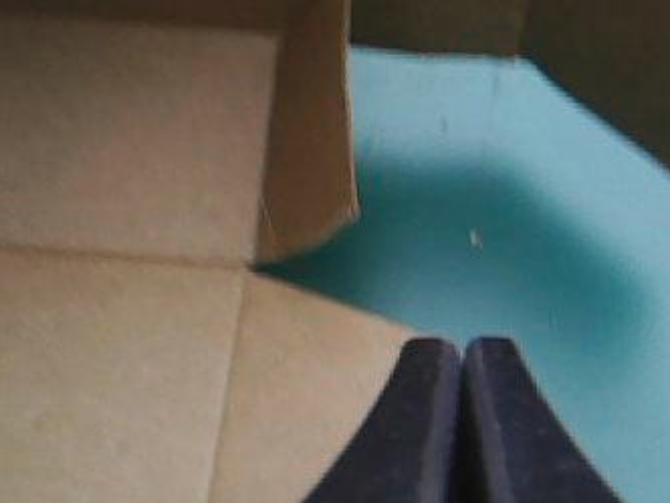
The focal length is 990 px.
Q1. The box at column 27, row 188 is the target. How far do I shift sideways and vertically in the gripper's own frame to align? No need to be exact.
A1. 18 centimetres left, 9 centimetres down

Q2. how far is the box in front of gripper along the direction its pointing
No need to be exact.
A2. 28 centimetres

